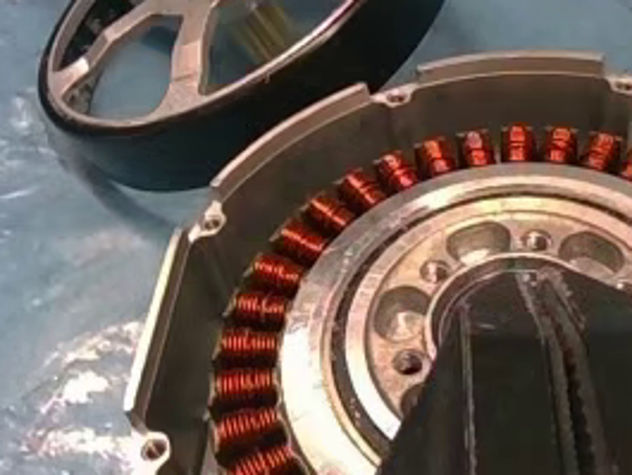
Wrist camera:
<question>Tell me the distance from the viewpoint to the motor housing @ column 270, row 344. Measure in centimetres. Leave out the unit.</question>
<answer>12.8</answer>
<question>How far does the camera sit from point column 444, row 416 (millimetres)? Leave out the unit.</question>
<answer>72</answer>
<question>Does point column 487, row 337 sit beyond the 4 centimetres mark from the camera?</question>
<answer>yep</answer>
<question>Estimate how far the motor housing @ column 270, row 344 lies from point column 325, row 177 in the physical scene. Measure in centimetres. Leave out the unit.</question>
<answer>3.2</answer>
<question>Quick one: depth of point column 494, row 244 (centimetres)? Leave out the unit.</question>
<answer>13.5</answer>
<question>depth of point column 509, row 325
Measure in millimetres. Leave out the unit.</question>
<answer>80</answer>
